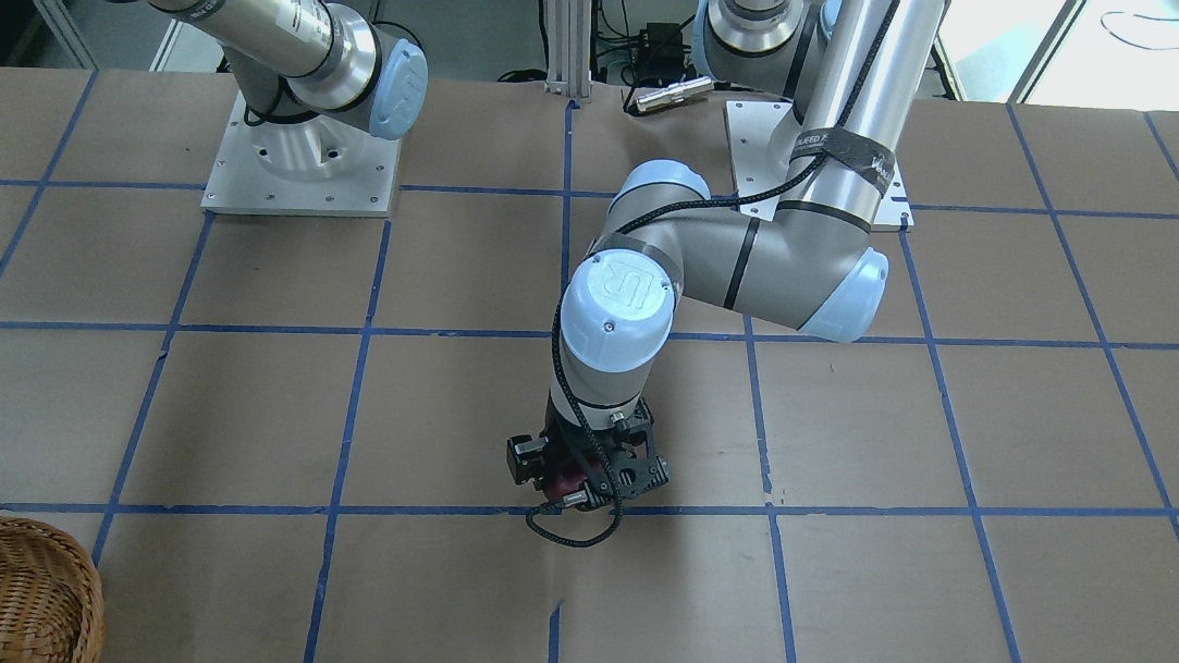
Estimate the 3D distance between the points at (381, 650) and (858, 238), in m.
0.60
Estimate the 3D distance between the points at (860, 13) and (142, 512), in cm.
85.6
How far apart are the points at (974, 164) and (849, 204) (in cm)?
73.2
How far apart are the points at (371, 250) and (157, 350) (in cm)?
28.9
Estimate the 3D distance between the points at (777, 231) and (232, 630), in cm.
65.8
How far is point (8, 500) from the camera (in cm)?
82.9
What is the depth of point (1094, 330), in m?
1.01
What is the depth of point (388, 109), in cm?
89.1
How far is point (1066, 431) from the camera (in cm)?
93.9
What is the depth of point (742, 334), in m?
0.98
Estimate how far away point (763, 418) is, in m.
0.93
